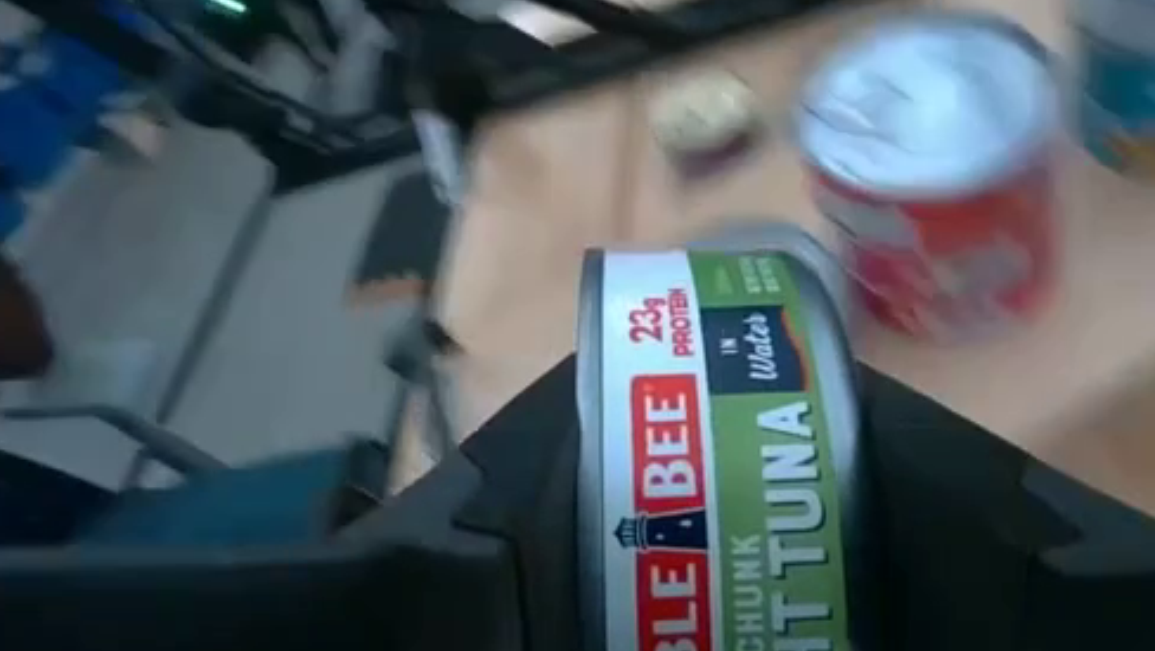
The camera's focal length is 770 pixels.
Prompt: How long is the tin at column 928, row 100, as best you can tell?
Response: 11.7 centimeters.

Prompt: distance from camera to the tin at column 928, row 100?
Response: 25.1 centimeters.

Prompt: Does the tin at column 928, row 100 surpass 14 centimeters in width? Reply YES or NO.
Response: NO.

